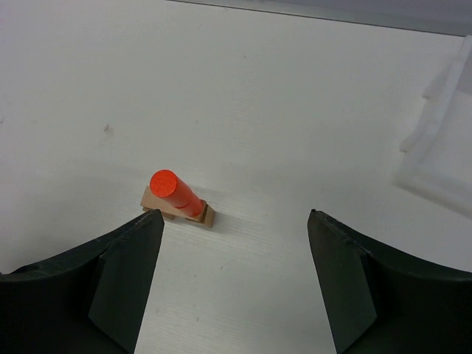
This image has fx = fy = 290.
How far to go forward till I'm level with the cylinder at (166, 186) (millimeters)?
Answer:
69 millimeters
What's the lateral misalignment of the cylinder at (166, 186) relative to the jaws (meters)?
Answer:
Left: 0.056 meters
